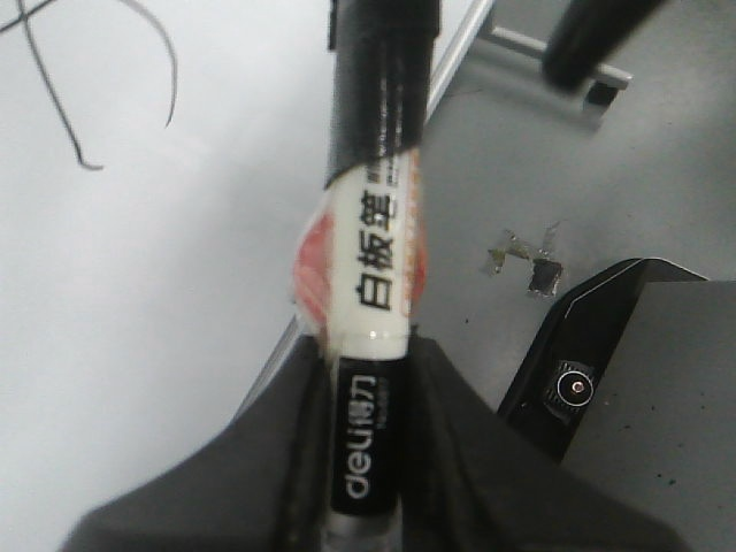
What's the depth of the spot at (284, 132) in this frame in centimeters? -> 33.9 centimetres
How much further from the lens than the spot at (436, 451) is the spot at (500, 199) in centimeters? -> 109.2 centimetres
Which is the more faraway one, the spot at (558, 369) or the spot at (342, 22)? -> The spot at (558, 369)
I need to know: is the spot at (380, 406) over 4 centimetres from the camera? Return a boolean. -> True
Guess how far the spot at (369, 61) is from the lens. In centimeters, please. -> 10.4 centimetres
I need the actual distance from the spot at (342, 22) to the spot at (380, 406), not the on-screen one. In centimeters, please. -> 7.3 centimetres
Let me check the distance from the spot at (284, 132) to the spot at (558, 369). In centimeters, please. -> 69.3 centimetres
